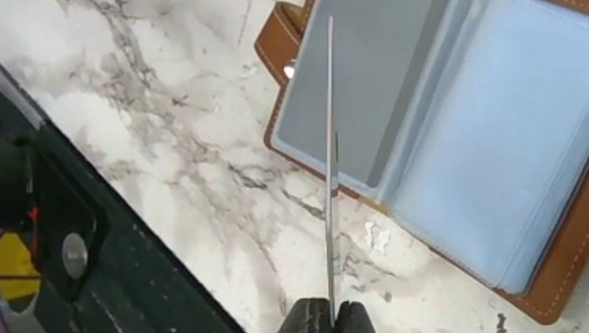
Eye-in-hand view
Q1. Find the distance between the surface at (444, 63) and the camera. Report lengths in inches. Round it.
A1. 10 inches

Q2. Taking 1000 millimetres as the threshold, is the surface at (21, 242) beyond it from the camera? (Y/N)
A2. N

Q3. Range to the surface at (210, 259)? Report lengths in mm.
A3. 368 millimetres

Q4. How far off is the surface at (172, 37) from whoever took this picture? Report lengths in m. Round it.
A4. 0.39 metres

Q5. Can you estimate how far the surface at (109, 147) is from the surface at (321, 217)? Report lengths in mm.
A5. 181 millimetres

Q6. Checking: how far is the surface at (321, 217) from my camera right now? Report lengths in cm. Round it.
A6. 31 centimetres

